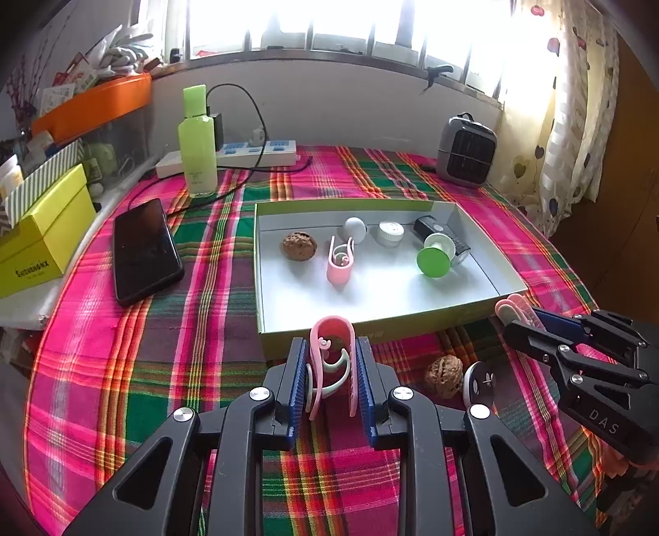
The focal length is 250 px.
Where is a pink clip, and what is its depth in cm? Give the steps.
Location: (342, 255)
Opposite edges: (327, 259), (353, 262)
Size in pixels = √((353 - 327)² + (262 - 259)²) = 26 px
Real size ≈ 2.3 cm
Depth = focal length · real size / size in pixels = 250 · 2.3 / 26 = 22.1 cm
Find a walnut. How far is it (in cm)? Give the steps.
Location: (298, 246)
Opposite edges: (282, 246), (316, 246)
Size in pixels = 316 - 282 = 34 px
Real size ≈ 3.0 cm
Depth = focal length · real size / size in pixels = 250 · 3.0 / 34 = 22.1 cm
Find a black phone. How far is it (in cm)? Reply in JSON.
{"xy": [147, 263], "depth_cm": 19.9}
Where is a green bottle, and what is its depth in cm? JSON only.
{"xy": [195, 131], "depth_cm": 23.9}
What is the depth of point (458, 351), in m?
0.180
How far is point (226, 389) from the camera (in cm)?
14.5
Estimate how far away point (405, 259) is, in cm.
24.7
